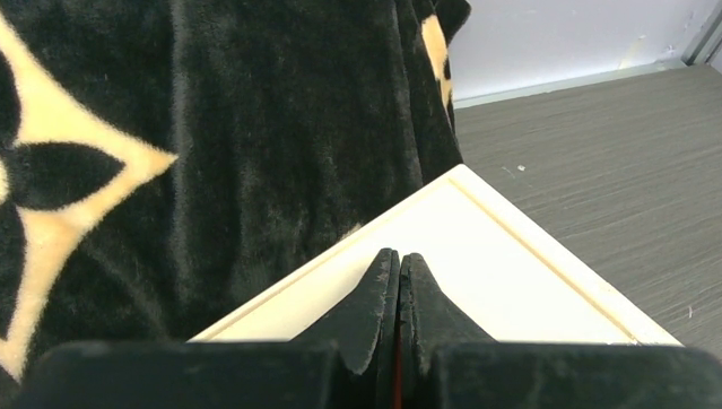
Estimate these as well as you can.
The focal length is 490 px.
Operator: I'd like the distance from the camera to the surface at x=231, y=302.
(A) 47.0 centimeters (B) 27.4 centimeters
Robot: B
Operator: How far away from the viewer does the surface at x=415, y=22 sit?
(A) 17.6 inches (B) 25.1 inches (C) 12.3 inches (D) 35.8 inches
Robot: C
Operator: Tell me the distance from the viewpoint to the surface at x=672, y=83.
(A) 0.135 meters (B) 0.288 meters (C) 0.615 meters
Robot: C
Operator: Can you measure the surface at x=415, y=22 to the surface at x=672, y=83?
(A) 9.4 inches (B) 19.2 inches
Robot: B
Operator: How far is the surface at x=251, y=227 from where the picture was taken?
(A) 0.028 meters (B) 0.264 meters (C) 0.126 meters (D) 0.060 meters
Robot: B
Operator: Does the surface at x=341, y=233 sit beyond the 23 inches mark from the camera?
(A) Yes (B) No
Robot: B
